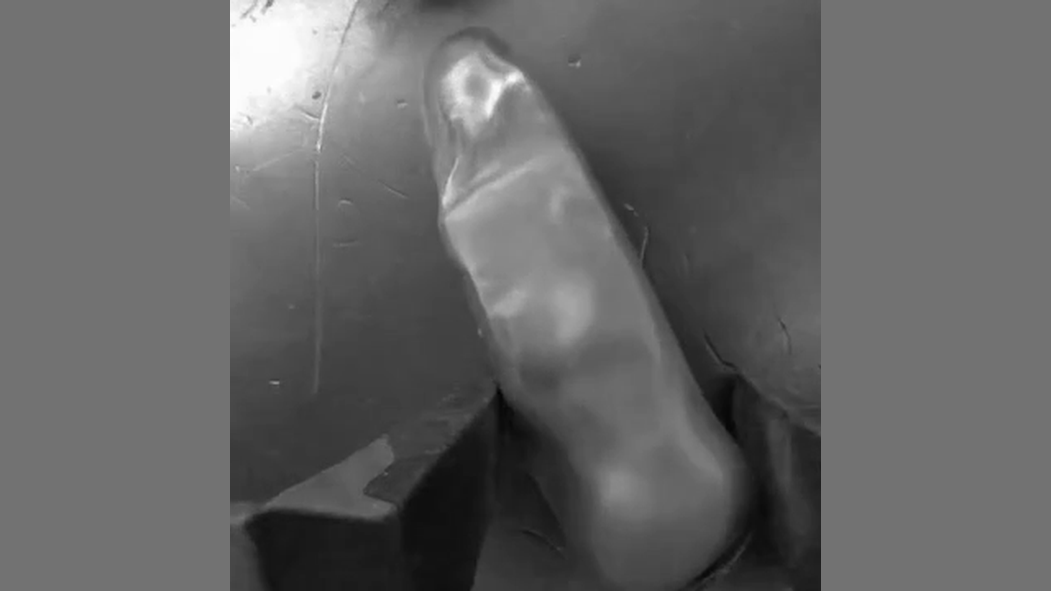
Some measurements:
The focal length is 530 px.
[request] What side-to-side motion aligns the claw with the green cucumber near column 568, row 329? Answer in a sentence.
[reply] The lateral offset of the green cucumber near column 568, row 329 from the gripper fingertips is 0.4 inches to the left.
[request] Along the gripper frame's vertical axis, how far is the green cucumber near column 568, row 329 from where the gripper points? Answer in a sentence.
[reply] The vertical component of the green cucumber near column 568, row 329's offset from the gripper axis, in the wrist image, is 0.8 inches up.
